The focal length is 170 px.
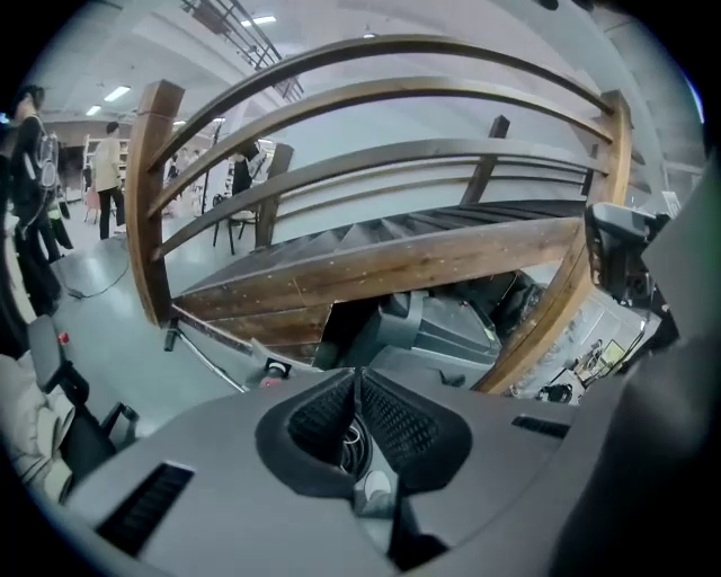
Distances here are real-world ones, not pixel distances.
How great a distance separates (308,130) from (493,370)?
2.69m

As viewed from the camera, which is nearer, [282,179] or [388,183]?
[282,179]

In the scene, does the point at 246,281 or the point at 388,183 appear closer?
the point at 246,281

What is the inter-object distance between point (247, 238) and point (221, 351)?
1.87 metres

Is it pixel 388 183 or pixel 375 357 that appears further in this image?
pixel 388 183

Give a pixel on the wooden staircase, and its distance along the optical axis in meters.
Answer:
[371, 254], 0.610 meters

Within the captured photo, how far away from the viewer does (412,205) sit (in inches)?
67.86

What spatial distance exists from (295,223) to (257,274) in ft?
4.81

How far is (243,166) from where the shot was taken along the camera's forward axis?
2.03 m

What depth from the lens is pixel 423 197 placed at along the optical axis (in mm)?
1685

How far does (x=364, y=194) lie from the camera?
1.73 m

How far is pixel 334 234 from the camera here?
1576mm

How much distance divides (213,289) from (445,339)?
1105 mm

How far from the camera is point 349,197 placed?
1759mm

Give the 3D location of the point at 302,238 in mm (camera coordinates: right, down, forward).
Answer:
(-604, -500, 1758)

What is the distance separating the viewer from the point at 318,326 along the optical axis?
78.0 centimetres

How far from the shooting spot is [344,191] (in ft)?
5.73

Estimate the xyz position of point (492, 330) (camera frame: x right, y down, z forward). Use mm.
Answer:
(617, 212, 654)
